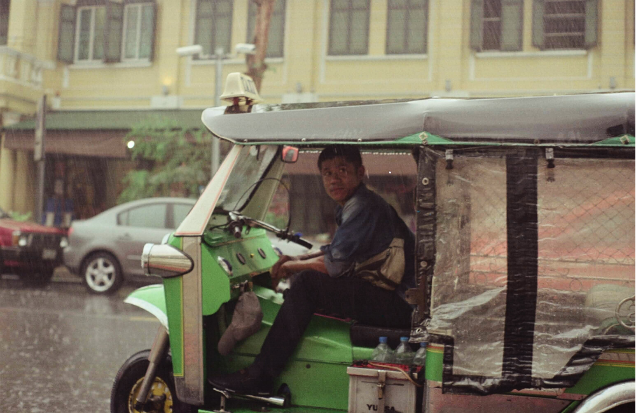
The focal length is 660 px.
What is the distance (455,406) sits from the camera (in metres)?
3.09

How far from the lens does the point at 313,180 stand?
9.37 m

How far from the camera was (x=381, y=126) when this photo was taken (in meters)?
3.13

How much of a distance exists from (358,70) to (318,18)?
1.85 metres

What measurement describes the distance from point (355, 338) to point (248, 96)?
148cm

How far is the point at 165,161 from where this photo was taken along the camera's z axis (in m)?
16.6

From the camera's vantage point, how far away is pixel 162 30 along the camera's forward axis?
19.2 m

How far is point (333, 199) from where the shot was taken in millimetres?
4172

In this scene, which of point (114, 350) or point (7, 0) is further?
point (7, 0)

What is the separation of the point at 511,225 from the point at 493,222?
0.26 feet

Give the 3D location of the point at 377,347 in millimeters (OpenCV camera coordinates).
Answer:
(320, 761, 3566)

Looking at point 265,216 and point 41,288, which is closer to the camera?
point 265,216

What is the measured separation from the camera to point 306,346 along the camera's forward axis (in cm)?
365

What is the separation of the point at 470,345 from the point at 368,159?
185 cm

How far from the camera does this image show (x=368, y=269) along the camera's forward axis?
3.76m

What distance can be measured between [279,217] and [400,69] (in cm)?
1347

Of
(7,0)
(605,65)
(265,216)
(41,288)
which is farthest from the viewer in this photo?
(7,0)

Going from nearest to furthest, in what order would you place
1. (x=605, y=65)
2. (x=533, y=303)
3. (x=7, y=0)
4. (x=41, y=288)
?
1. (x=533, y=303)
2. (x=41, y=288)
3. (x=605, y=65)
4. (x=7, y=0)

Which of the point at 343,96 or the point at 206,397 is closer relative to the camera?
the point at 206,397

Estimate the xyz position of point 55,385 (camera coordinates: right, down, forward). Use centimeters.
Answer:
(-215, 146, 542)

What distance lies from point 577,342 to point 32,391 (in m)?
4.18

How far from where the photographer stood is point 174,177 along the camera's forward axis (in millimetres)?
15625

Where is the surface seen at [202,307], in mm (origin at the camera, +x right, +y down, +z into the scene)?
(-619, 540, 3555)
